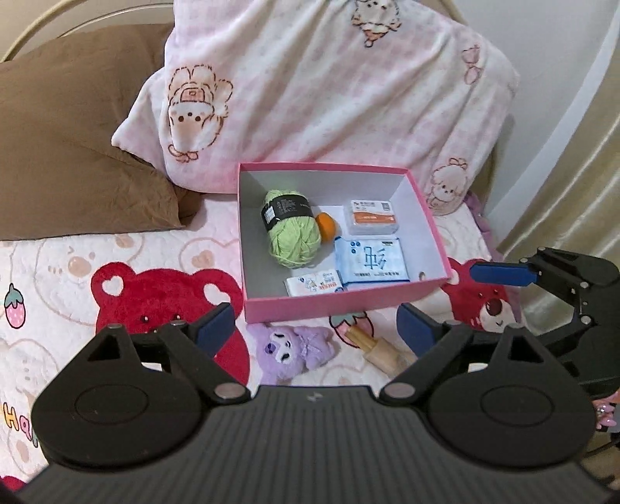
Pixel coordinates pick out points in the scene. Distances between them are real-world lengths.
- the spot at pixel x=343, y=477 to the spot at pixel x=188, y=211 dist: 46.8 cm
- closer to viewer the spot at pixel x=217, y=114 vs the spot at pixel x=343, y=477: The spot at pixel x=343, y=477
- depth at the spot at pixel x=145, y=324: 34.4 cm
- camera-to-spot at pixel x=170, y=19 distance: 31.5 cm
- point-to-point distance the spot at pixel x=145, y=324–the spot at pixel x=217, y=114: 30.6 cm
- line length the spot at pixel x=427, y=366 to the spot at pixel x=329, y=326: 35.7 cm
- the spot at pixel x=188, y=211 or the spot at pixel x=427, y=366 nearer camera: The spot at pixel x=427, y=366
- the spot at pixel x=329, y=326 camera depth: 41.2 cm
